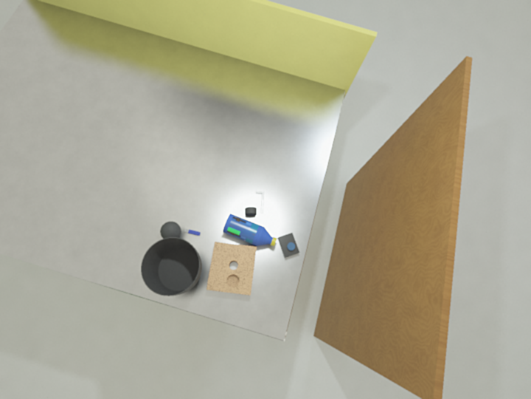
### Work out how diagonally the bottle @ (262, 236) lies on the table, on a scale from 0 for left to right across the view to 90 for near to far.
21°

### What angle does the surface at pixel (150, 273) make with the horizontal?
84°

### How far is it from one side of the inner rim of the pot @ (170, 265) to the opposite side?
6.4 inches

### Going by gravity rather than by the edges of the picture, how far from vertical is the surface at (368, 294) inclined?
0°

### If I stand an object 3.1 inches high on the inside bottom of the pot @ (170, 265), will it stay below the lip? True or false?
true

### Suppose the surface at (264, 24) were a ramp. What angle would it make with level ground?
90°

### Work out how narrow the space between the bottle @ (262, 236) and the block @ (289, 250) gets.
0.4 inches

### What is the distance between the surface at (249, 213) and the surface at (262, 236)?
3.7 inches

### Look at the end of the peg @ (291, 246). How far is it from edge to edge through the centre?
1.0 inches

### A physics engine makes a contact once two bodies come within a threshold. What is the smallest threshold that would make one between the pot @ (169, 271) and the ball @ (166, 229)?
0.5 inches

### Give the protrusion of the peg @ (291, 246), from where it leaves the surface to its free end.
0.5 inches

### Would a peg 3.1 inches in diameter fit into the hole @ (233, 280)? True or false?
false

